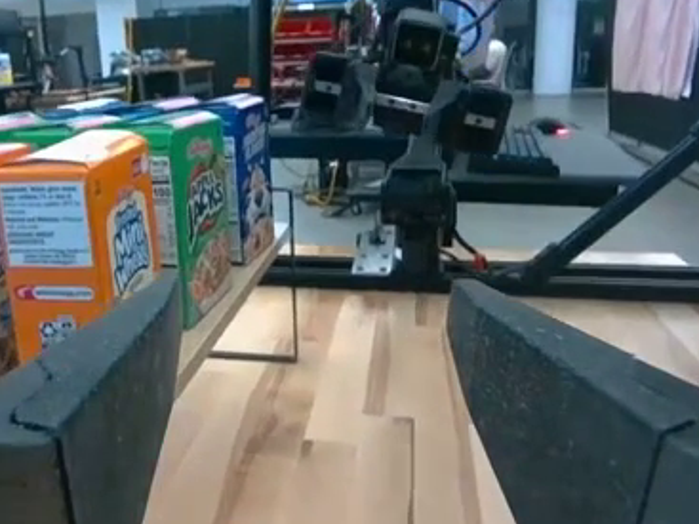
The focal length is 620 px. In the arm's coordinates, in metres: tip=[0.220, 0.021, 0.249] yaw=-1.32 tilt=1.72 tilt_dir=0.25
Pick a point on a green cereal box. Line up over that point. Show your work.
Green cereal box: pixel (181, 134)
Where the gripper would land: below the picture
Offset right in the picture ~ -0.056 m
Offset up in the picture ~ 0.254 m
Picture right, in the arm's axes = (cos(yaw), sin(yaw)) = (cos(-1.32), sin(-1.32)) = (0.248, -0.969)
Picture up, in the arm's axes = (-sin(yaw), cos(yaw)) = (0.969, 0.248)
Move = offset right * picture right + offset up * picture up = -0.056 * (0.248, -0.969) + 0.254 * (0.969, 0.248) = (0.232, 0.117) m
Goal = tip + move = (0.220, 0.021) + (0.232, 0.117) = (0.452, 0.138) m
Distance to move = sqrt(0.232**2 + 0.117**2) = 0.260 m
Lined up already (within 0.02 m)? 0.260 >= 0.02, so no
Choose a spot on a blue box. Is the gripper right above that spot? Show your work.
Blue box: pixel (240, 109)
Where the gripper would land: below the picture
Offset right in the picture ~ -0.025 m
Offset up in the picture ~ 0.359 m
Picture right, in the arm's axes = (cos(yaw), sin(yaw)) = (cos(-1.32), sin(-1.32)) = (0.248, -0.969)
Picture up, in the arm's axes = (-sin(yaw), cos(yaw)) = (0.969, 0.248)
Move = offset right * picture right + offset up * picture up = -0.025 * (0.248, -0.969) + 0.359 * (0.969, 0.248) = (0.342, 0.113) m
Goal = tip + move = (0.220, 0.021) + (0.342, 0.113) = (0.562, 0.134) m
Distance to move = sqrt(0.342**2 + 0.113**2) = 0.360 m
Lined up (within 0.02 m)? 0.360 >= 0.02, so no
